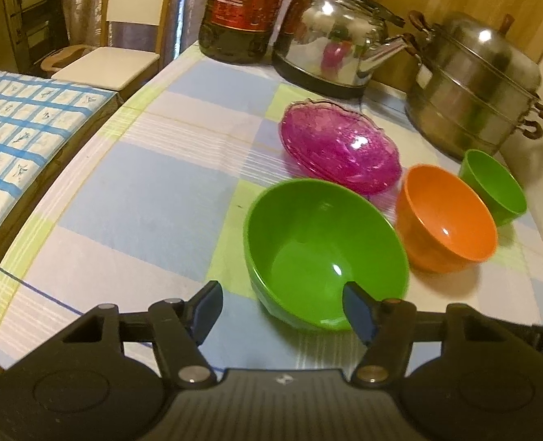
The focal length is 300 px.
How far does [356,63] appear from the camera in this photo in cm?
52.5

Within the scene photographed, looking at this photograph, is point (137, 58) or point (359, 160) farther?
point (137, 58)

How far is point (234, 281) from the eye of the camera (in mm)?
292

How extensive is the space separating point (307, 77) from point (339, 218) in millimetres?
375

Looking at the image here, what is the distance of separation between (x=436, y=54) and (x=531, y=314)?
518mm

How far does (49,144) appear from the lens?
2.219ft

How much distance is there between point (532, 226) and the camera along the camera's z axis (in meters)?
0.498

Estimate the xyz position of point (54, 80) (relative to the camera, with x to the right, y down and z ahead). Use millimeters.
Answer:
(-877, -550, 885)

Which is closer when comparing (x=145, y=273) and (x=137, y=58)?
(x=145, y=273)

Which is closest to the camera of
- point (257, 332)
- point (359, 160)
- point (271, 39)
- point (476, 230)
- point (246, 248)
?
point (246, 248)

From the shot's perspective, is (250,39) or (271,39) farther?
(271,39)

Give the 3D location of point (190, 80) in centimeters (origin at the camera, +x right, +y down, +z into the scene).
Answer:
(-15.0, -25.4, 49.8)

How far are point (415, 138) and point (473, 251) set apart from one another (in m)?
0.322

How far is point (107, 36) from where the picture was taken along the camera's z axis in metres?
1.232

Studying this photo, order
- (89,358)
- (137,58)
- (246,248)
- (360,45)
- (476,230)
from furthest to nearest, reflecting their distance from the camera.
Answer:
1. (137,58)
2. (360,45)
3. (476,230)
4. (246,248)
5. (89,358)

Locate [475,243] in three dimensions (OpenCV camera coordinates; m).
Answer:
(0.268, 0.033, 0.334)

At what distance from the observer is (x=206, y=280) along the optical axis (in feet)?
0.934

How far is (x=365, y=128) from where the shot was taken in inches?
17.81

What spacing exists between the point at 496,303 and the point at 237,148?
44.5cm

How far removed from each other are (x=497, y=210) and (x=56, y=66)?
2.150 meters

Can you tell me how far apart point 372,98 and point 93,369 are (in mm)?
713

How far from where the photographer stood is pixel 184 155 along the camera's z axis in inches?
14.96

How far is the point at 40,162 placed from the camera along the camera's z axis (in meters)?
0.639
